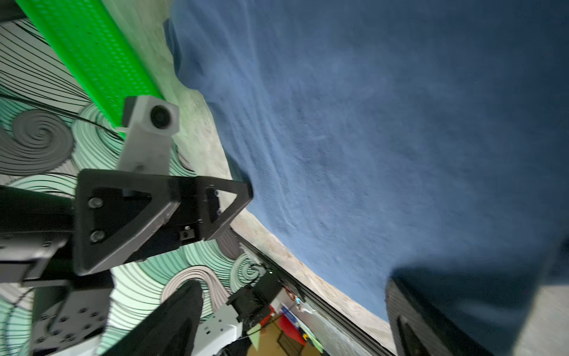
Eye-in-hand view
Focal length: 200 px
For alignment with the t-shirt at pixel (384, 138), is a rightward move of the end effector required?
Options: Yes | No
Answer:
Yes
